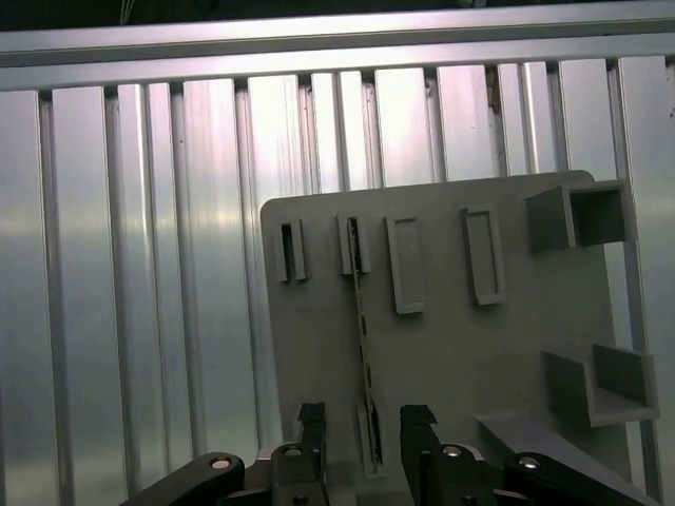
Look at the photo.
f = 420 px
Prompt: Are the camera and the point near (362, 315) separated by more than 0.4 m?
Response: No.

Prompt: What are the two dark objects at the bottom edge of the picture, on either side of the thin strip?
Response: The black gripper fingers.

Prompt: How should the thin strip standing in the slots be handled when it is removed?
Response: It should be gripped gently by its sides and drawn straight out of the slots without bending it.

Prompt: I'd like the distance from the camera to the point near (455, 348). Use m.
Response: Depth: 0.248 m.

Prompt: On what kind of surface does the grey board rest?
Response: The grey board rests on a ribbed, silver metal surface.

